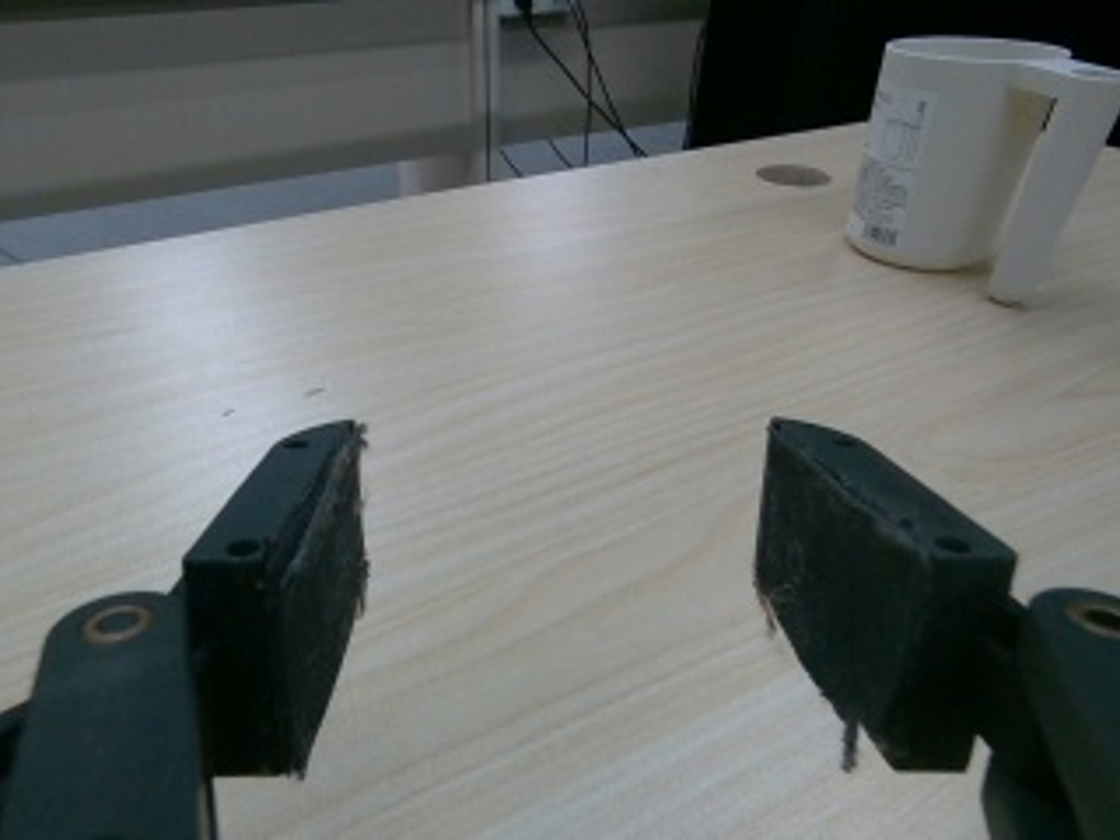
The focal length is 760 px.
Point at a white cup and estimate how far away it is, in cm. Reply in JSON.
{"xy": [992, 106], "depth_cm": 32.4}
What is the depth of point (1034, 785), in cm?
6.2
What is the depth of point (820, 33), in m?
1.213
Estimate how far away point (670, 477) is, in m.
0.249
